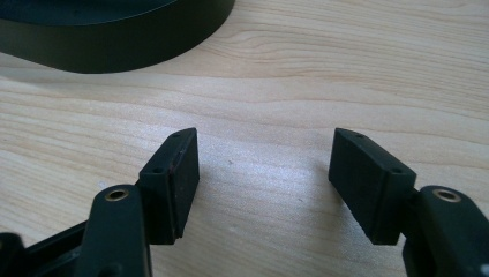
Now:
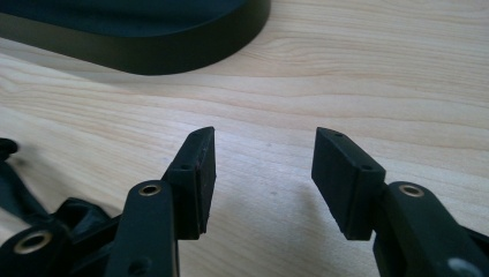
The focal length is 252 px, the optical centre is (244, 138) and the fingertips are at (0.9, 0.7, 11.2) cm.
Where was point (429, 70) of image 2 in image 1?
[409, 73]
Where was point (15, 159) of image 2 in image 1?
out of view
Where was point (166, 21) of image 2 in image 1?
[111, 6]
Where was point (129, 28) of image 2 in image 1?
[64, 13]
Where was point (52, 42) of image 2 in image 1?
out of view
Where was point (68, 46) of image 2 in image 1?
out of view
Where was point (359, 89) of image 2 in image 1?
[334, 94]
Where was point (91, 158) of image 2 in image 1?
[2, 184]
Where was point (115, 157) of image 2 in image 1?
[36, 182]
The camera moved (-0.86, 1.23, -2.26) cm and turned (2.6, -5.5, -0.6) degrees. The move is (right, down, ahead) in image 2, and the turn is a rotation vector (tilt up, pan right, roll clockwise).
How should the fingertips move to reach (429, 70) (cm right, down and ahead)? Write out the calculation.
In image 1: (409, 73)
Lens distortion: small
With the camera's turn undone = (409, 73) rotated by (-2.6, 5.5, 0.6) degrees = (445, 83)
Disparity in x = 445 - 429 = 16 px
Pixels from centre = 445 - 244 = 201 px
Depth = (focal length × move right - pixels from centre × move ahead) / disparity = (252 × (-0.86) - 201 × (-2.26)) / 16 = (-216.72 - (-454.26)) / 16 = 237.54 / 16 = 14.8 cm
Right of the camera = (x - centre x) × depth / focal length = (429 - 244) × 14.8 / 252 = 10.9 cm
Down from the camera = (y - centre y) × depth / focal length = (70 - 138) × 14.8 / 252 = -4.0 cm
From the fingertips = (right, down, depth) - fingertips = (10.9, -4.0, 14.8) - (0.9, 0.7, 11.2) = (10.0, -4.7, 3.6) cm
Between the fingers? no
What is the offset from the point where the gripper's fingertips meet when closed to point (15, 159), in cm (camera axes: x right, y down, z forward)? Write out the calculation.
In image 1: out of view, so can't triangulate
Depth by eye ≈ 14.0 cm
Right of the camera = (x - centre x) × depth / focal length = (15 - 244) × 14.0 / 252 = -12.7 cm
Down from the camera = (y - centre y) × depth / focal length = (159 - 138) × 14.0 / 252 = 1.2 cm
From the fingertips = (right, down, depth) - fingertips = (-12.7, 1.2, 14.0) - (0.9, 0.7, 11.2) = (-13.6, 0.5, 2.8) cm
Between the fingers? no
